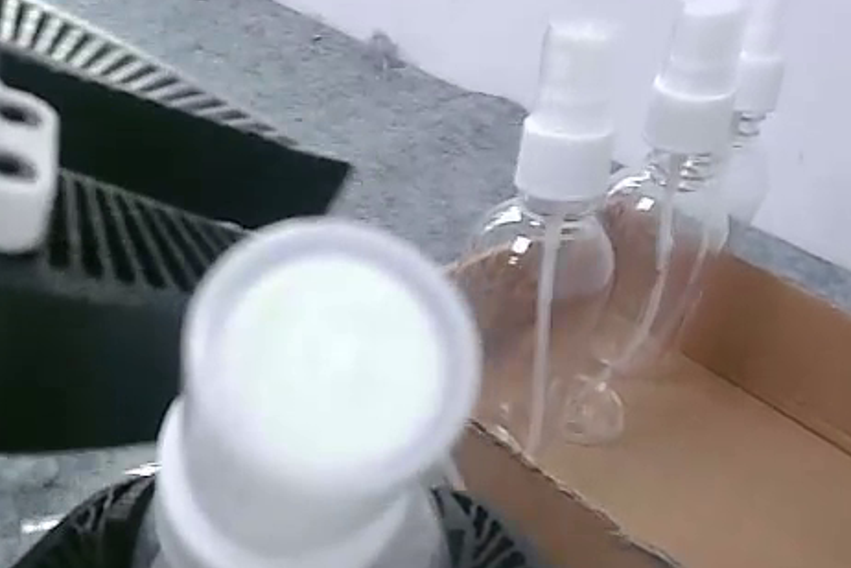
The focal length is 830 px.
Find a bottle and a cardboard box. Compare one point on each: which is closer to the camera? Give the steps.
Bottle: pixel (533, 272), depth ≈ 22.7 cm
Cardboard box: pixel (721, 539), depth ≈ 27.4 cm
Comparison: 22.7 < 27.4
Answer: bottle
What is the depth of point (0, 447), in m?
0.092
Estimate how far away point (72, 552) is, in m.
0.102
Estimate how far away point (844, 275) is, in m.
0.419
